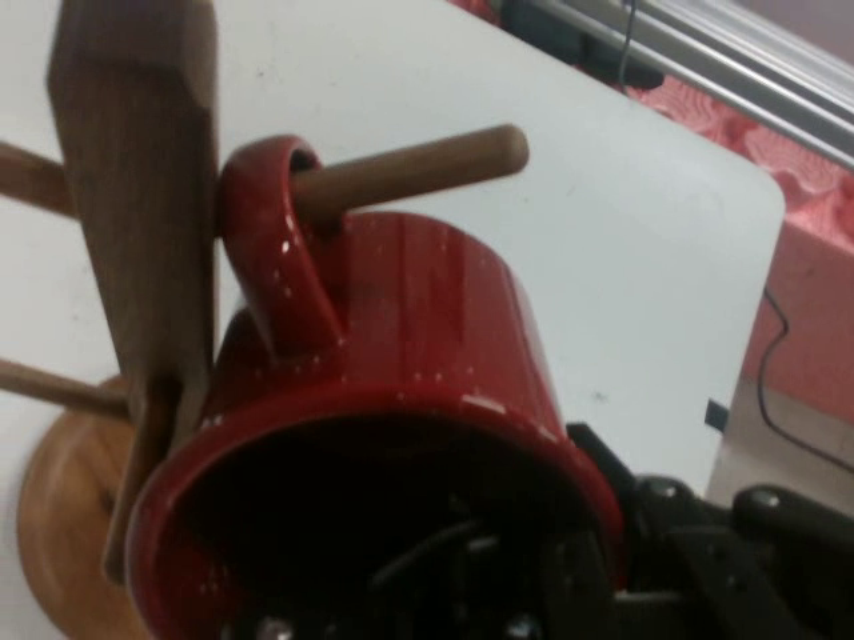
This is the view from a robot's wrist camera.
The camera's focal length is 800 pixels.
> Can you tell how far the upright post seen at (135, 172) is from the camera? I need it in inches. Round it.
5
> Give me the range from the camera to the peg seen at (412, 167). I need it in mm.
151
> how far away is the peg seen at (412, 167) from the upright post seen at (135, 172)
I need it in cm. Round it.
5
